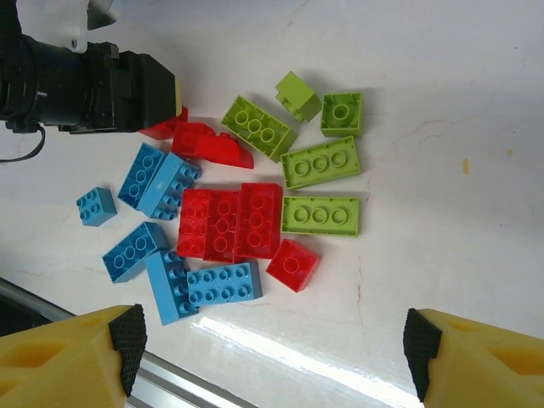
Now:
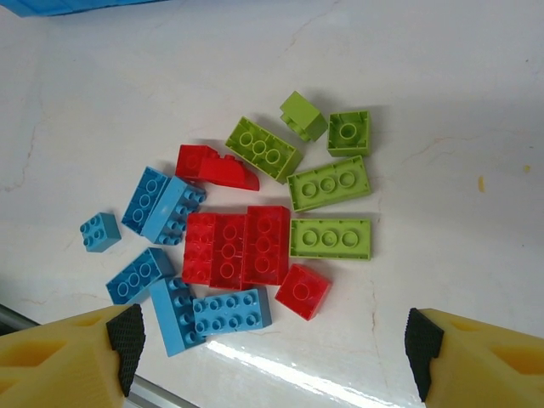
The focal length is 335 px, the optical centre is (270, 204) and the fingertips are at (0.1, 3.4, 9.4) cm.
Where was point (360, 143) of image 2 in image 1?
[352, 124]
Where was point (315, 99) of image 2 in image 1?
[310, 79]
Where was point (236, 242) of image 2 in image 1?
[230, 218]
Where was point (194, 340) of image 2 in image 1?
[187, 310]
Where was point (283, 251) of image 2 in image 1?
[275, 226]
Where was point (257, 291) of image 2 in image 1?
[249, 265]
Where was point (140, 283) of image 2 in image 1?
[136, 256]
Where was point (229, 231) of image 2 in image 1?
[223, 207]
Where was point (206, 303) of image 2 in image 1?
[200, 275]
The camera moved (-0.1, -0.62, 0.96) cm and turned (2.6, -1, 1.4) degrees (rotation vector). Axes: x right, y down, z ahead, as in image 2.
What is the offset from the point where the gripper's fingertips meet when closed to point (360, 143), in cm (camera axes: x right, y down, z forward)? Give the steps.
Match in image 1: (352, 124)
Lens distortion: small
Without the rotation = (352, 124) rotated by (-2.6, 1, -1.4) degrees = (356, 138)
Disparity in y = 138 - 143 = -5 px, too small to triangulate
Depth by eye ≈ 26.7 cm
Right of the camera = (x - centre x) · depth / focal length = (360 - 270) · 26.7 / 335 = 7.2 cm
Down from the camera = (y - centre y) · depth / focal length = (143 - 204) · 26.7 / 335 = -4.9 cm
Offset = (right, down, depth) - fingertips = (7.2, -4.9, 26.7) - (0.1, 3.4, 9.4) = (7.1, -8.3, 17.3) cm
Is that point where the fingertips would close? no
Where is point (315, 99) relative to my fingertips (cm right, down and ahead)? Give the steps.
Match in image 1: (310, 79)
Lens distortion: small
Without the rotation = (310, 79) rotated by (-2.6, 1, -1.4) degrees = (312, 95)
Disparity in y = 95 - 99 = -4 px, too small to triangulate
Depth by eye ≈ 30.1 cm
Right of the camera = (x - centre x) · depth / focal length = (315 - 270) · 30.1 / 335 = 4.0 cm
Down from the camera = (y - centre y) · depth / focal length = (99 - 204) · 30.1 / 335 = -9.4 cm
Offset = (right, down, depth) - fingertips = (4.0, -9.4, 30.1) - (0.1, 3.4, 9.4) = (3.9, -12.8, 20.7) cm
Is that point where the fingertips would close? no
